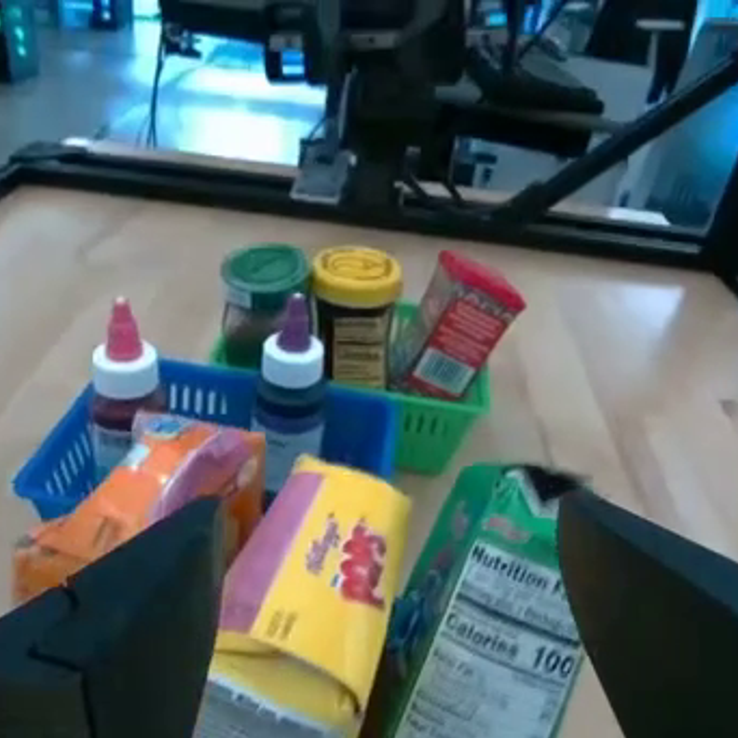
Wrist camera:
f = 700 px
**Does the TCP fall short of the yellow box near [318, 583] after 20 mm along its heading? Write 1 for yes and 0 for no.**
1

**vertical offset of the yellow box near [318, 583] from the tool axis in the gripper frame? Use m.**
The up/down offset of the yellow box near [318, 583] from the tool axis, in the gripper's frame, is 0.042 m down.

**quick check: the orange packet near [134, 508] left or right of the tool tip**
Horizontally, the orange packet near [134, 508] is offset from the gripper to the left.

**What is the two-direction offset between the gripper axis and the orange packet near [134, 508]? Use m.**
The sideways and vertical offset from the gripper's axis to the orange packet near [134, 508] is 0.055 m to the left and 0.026 m down.

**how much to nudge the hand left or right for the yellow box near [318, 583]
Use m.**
The side offset from the fingertips to the yellow box near [318, 583] works out to 0.011 m to the left.

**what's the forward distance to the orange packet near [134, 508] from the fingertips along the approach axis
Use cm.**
The forward offset of the orange packet near [134, 508] from the gripper's fingertips along the approach axis is 5.0 cm.

